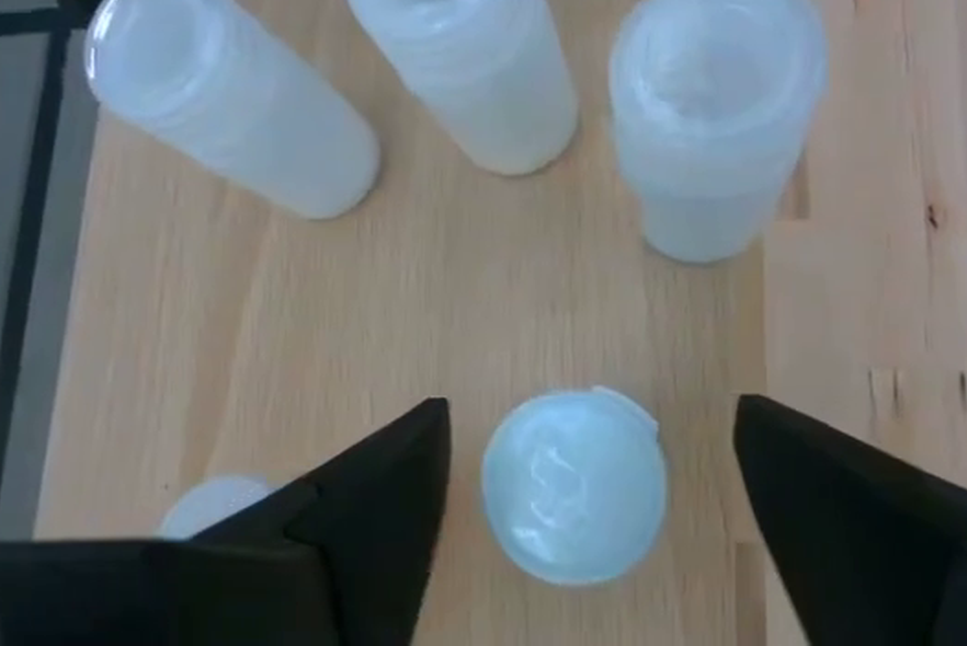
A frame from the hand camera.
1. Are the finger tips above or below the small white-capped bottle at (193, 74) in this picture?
Below.
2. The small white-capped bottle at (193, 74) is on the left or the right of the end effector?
Left.
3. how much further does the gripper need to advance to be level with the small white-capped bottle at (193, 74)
2.6 cm.
